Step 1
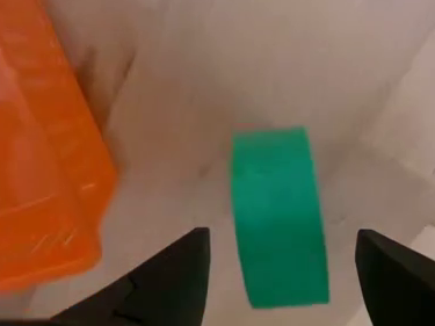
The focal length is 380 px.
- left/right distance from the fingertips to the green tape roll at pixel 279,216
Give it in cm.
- left: 0.3 centimeters
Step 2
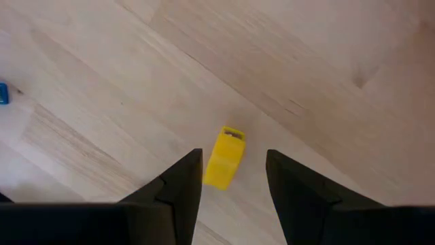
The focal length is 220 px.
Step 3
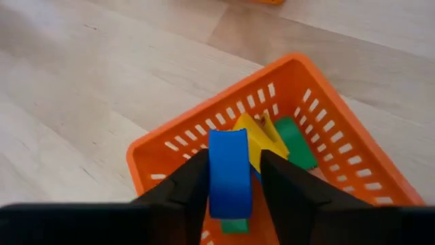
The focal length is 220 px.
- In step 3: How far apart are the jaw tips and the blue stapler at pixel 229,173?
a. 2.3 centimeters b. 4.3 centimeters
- a
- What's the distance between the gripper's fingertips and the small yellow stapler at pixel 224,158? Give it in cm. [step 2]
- 2.0 centimeters
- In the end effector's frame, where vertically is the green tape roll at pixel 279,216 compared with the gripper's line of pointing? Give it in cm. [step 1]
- up: 1.1 centimeters
